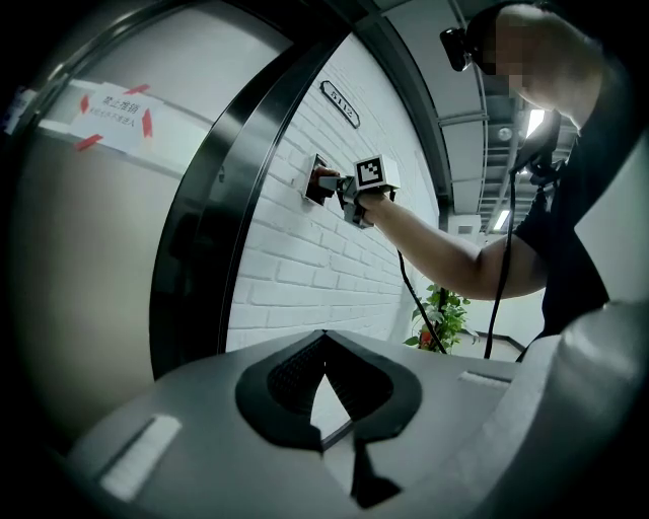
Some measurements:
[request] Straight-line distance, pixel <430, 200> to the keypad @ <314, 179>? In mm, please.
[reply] 2717
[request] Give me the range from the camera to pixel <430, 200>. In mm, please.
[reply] 2245
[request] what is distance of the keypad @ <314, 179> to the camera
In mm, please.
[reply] 398
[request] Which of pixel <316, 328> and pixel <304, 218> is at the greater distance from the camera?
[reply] pixel <316, 328>
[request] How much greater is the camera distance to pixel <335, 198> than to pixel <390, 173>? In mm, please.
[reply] 247
